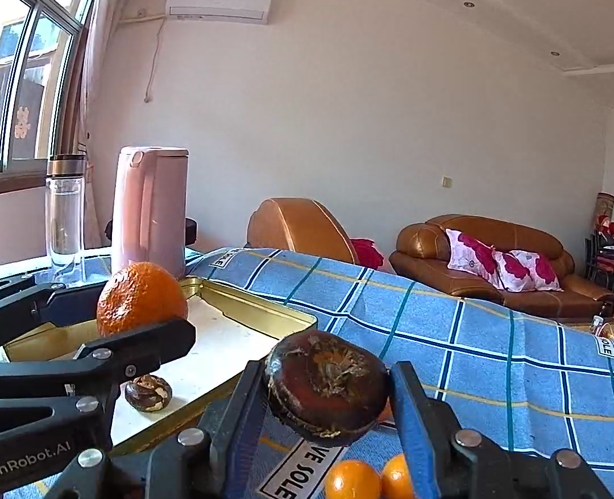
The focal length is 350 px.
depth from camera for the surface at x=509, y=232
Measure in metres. 2.78m
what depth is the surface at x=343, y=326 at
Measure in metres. 0.43m
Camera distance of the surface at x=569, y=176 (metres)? 3.07m
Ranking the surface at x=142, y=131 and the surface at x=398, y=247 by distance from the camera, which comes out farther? the surface at x=398, y=247
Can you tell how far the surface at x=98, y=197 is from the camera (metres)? 2.36m
